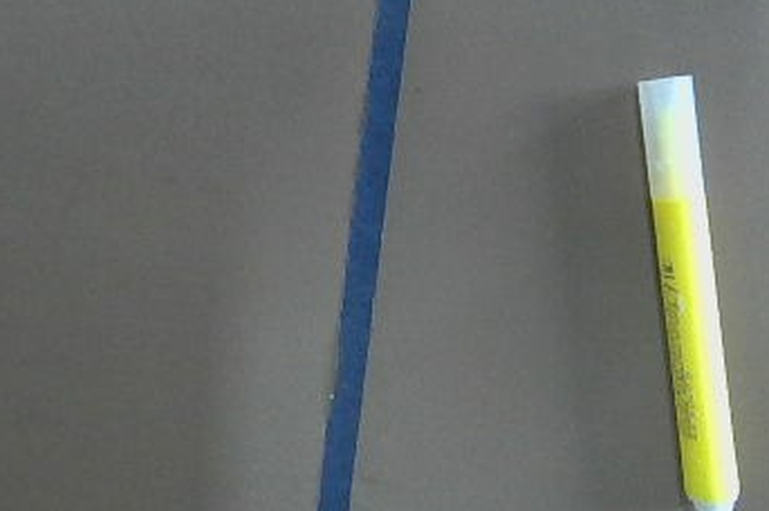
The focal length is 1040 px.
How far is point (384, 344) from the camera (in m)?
0.322
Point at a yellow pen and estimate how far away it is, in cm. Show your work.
Position in the image: (669, 99)
Edge pixels: (663, 300), (716, 293)
Span in pixels = √((716 - 663)² + (300 - 293)²) = 53 px
True span ≈ 1.6 cm
Distance = focal length × true span / span in pixels = 1040 × 1.6 / 53 = 31.4 cm
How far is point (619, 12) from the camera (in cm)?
31.3
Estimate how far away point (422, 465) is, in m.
0.324
